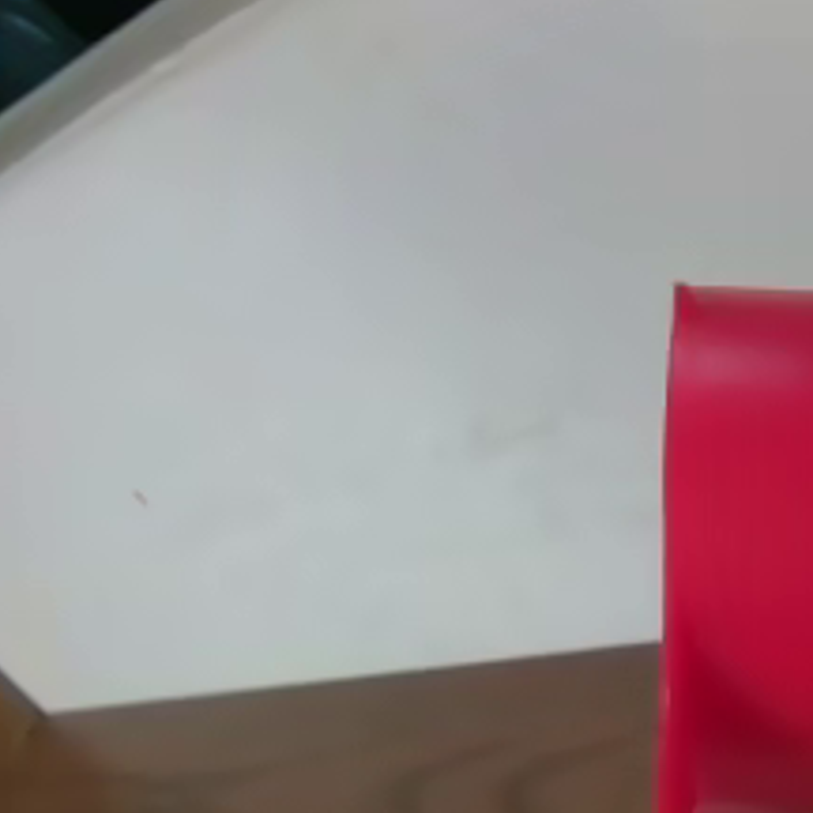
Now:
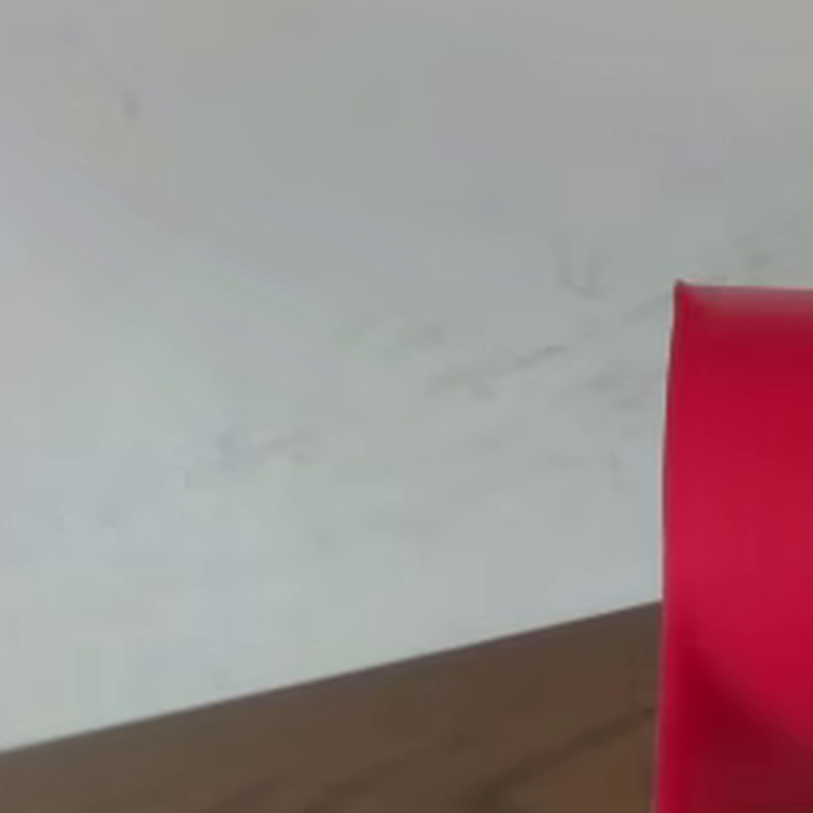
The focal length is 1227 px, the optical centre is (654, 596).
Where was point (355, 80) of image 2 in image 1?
[646, 99]
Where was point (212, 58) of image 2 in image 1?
[514, 71]
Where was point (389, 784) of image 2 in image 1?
[595, 765]
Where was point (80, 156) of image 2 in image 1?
[379, 154]
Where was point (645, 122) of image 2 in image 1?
out of view
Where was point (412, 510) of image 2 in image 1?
[642, 505]
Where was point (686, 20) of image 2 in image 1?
out of view
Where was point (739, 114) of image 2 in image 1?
out of view
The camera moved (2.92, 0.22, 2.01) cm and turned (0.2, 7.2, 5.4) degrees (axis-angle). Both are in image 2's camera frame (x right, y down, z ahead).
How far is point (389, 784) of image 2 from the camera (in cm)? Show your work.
In image 1: (595, 765)
Lens distortion: small
Without the rotation = (595, 765) rotated by (-0.2, -7.2, -5.4) degrees = (456, 784)
Shift in x = 456 - 389 = 67 px
Pixels from centre = 456 - 654 = -198 px
Depth = (focal length · move right - pixels from centre · move ahead) / shift = (1227 · 2.92 - (-198) · 2.01) / 67 = (3582.84 - (-397.98)) / 67 = 3980.82 / 67 = 59.4 cm
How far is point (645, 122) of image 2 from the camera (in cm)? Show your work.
In image 1: out of view, so can't triangulate
Estimated depth ≈ 42.6 cm
